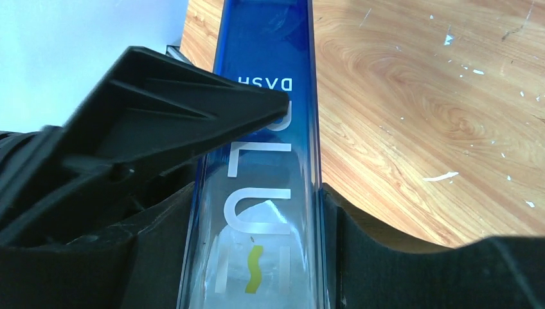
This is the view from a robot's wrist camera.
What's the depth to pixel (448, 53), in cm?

Estimated at 26.6 cm.

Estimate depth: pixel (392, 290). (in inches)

The depth is 2.3 in.

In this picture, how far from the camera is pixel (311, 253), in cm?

I'd say 10.9 cm.

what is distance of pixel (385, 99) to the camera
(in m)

Roughly 0.316 m from the viewpoint.

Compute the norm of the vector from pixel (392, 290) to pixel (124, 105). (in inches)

About 4.9 in.

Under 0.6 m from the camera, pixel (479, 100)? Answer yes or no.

yes

